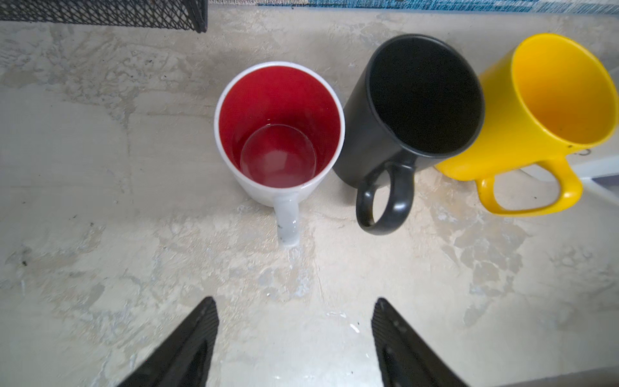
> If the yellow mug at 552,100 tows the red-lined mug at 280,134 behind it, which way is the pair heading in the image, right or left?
right
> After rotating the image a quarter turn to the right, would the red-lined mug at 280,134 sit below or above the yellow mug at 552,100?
above
